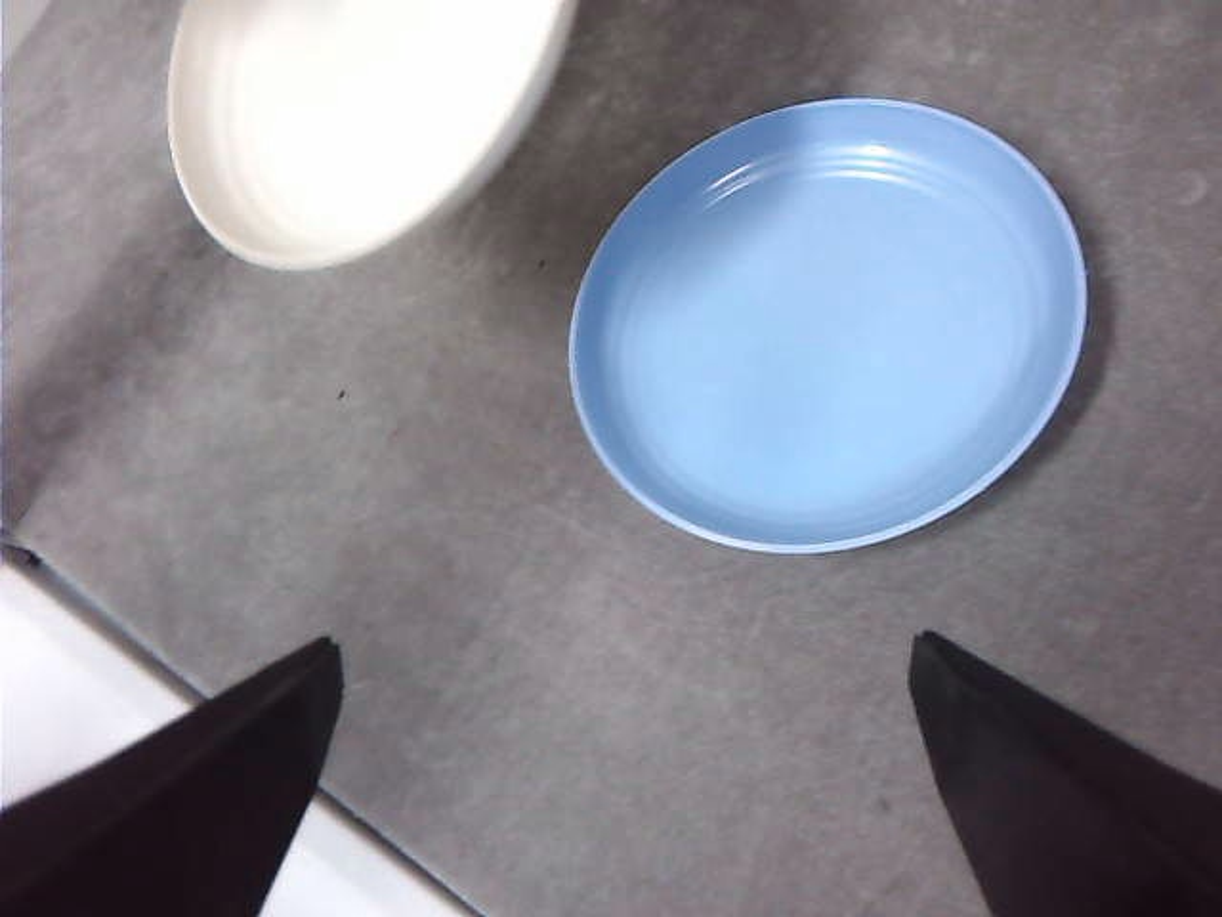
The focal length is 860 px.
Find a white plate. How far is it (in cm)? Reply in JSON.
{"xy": [344, 115], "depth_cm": 35.3}
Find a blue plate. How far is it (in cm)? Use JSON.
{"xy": [829, 323], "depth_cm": 35.8}
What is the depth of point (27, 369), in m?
0.530
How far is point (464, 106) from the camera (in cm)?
32.0
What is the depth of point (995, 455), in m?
0.303
